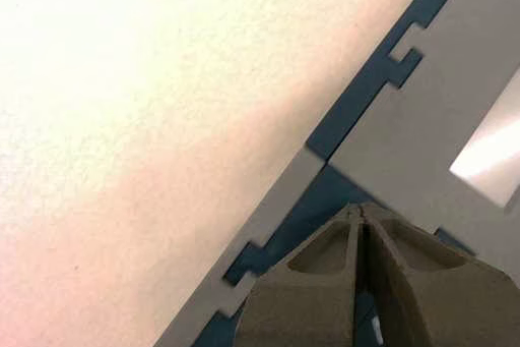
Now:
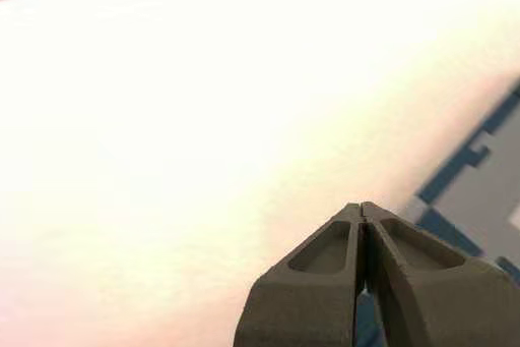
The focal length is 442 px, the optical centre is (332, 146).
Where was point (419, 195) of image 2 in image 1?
[312, 148]
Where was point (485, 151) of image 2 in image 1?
[417, 58]
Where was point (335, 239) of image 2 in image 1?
on the gripper
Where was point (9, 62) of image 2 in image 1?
out of view
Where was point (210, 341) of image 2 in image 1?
[75, 338]
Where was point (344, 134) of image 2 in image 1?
[226, 29]
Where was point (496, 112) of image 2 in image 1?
out of view
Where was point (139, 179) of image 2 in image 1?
out of view
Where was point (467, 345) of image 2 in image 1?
on the gripper
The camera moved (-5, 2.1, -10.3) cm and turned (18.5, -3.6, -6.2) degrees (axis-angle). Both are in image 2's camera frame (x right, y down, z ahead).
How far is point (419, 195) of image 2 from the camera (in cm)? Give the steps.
Same point in image 1: (312, 148)
Lens distortion: small
With the camera's turn undone = (312, 148) rotated by (-18.5, 3.6, 6.2) degrees = (331, 295)
Shift in y = 295 - 195 = 100 px
Pixels from centre = 295 - 146 = 149 px
Depth = (focal length * move down - pixels from centre * move ahead) / shift = (442 * 2.1 - 149 * (-10.3)) / 100 = (928.2 - (-1534.7)) / 100 = 2462.9 / 100 = 24.6 cm
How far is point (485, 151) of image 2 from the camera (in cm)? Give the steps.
Same point in image 1: (417, 58)
Lens distortion: small
With the camera's turn undone = (417, 58) rotated by (-18.5, 3.6, 6.2) degrees = (447, 213)
Shift in y = 213 - 151 = 62 px
Pixels from centre = 213 - 146 = 67 px
Depth = (focal length * move down - pixels from centre * move ahead) / shift = (442 * 2.1 - 67 * (-10.3)) / 62 = (928.2 - (-690.1)) / 62 = 1618.3 / 62 = 26.1 cm
